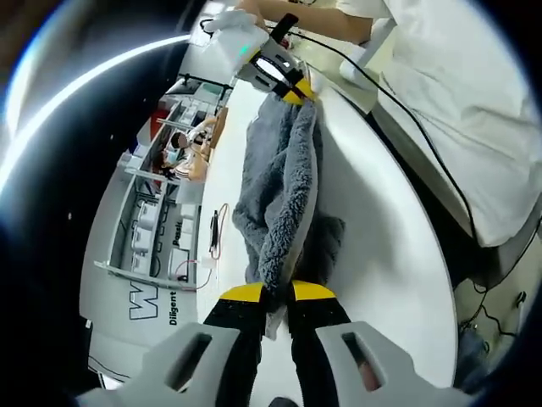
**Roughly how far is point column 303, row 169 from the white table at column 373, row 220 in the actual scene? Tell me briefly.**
Close to 8.1 cm.

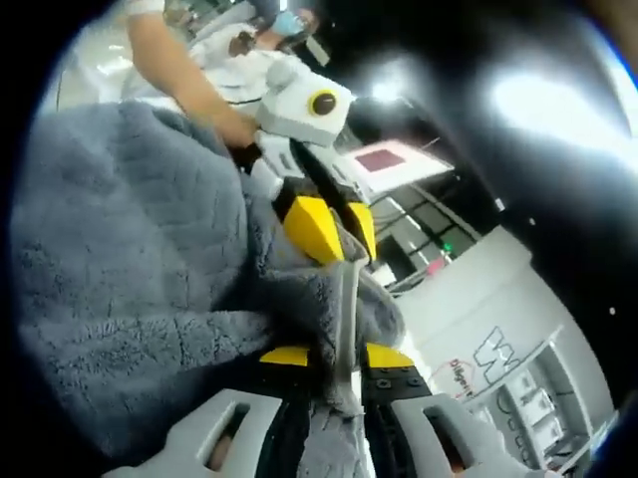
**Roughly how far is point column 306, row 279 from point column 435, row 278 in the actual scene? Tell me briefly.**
Close to 275.1 cm.

